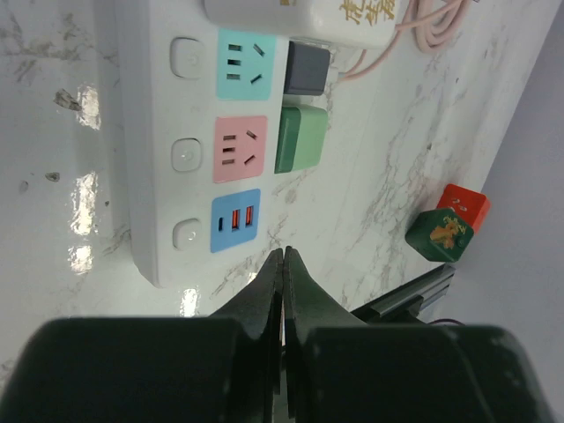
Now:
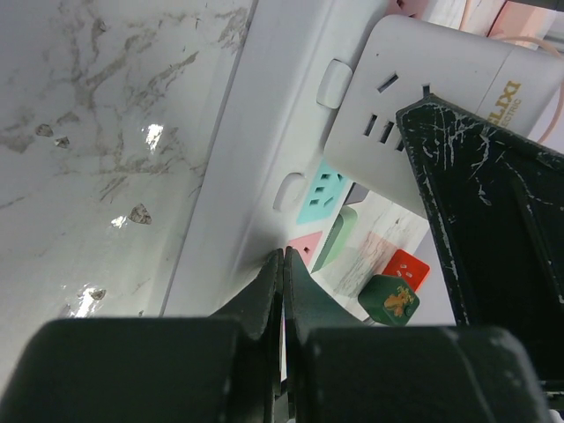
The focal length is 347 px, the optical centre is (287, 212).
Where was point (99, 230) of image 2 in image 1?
[28, 112]
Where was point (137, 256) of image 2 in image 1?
[80, 143]
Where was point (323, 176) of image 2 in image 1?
[232, 47]
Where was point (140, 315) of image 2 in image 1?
[107, 205]
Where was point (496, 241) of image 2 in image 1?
moved
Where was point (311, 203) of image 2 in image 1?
[229, 77]
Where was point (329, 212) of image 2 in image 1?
[265, 94]
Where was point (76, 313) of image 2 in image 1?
[36, 191]
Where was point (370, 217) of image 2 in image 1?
[380, 136]
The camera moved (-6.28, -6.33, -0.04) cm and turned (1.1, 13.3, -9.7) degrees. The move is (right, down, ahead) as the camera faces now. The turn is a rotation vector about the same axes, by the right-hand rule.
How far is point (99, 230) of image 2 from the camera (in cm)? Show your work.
In image 1: (28, 112)
Lens distortion: small
With the camera's turn undone = (28, 112) rotated by (-1.1, -13.3, 9.7) degrees = (-96, 37)
Parallax in x = -96 − 99 = -195 px
Pixels from centre = -96 − 287 = -383 px
Depth = (focal length × move right − pixels from centre × move ahead) / parallax = (347 × (-6.28) − (-383) × (-0.04)) / (-195) = (-2179.16 − 15.32) / (-195) = -2194.48 / (-195) = 11.3 cm
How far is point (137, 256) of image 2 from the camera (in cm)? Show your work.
In image 1: (80, 143)
Lens distortion: small
With the camera's turn undone = (80, 143) rotated by (-1.1, -13.3, 9.7) degrees = (-29, 90)
Parallax in x = -29 − 137 = -166 px
Pixels from centre = -29 − 287 = -316 px
Depth = (focal length × move right − pixels from centre × move ahead) / parallax = (347 × (-6.28) − (-316) × (-0.04)) / (-166) = (-2179.16 − 12.64) / (-166) = -2191.8 / (-166) = 13.2 cm
